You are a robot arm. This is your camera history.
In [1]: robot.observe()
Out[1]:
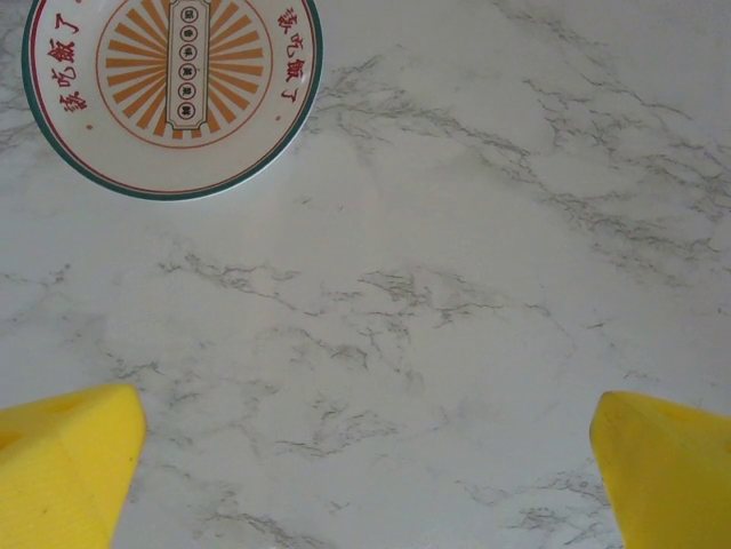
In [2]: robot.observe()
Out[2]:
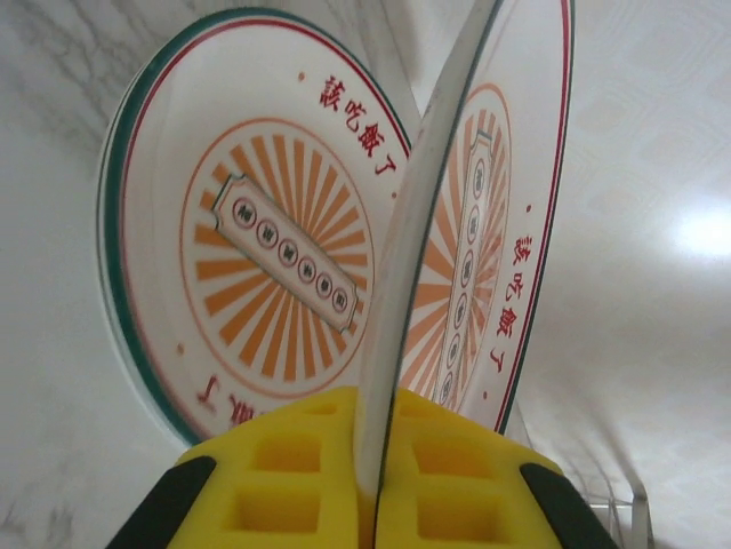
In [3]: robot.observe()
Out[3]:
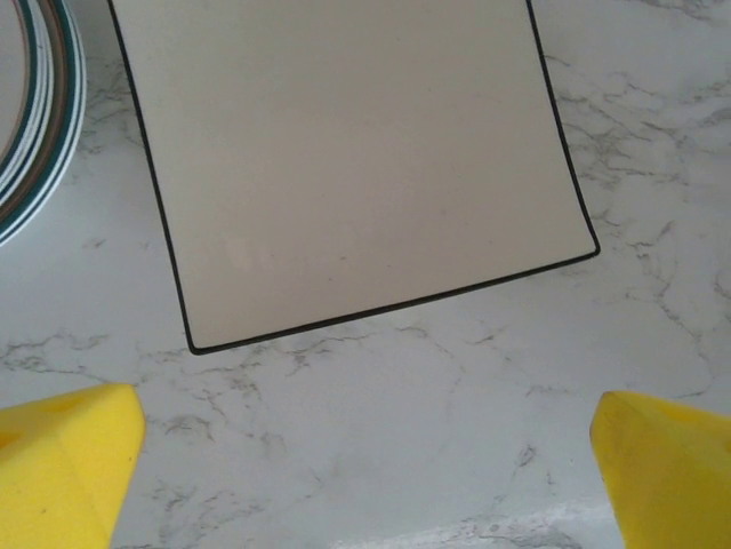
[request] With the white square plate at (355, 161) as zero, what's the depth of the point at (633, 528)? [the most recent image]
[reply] About -0.166 metres.
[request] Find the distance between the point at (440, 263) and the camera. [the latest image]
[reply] About 0.250 metres.
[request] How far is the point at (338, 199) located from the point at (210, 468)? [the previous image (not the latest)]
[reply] About 0.181 metres.
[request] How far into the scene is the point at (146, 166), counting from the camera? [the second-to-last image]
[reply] About 0.137 metres.
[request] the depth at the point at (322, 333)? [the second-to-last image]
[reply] About 0.215 metres.
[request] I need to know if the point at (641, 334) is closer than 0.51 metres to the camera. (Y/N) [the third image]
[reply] Y.
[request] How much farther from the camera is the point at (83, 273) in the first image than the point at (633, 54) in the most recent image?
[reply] 0.050 metres.
